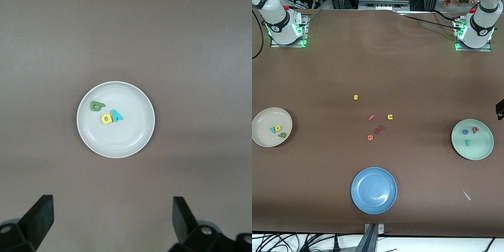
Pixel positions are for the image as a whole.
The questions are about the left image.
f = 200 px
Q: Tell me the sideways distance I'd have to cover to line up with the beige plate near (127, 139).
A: My estimate is 0.013 m right.
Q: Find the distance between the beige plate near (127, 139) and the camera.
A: The camera is 0.546 m from the beige plate near (127, 139).
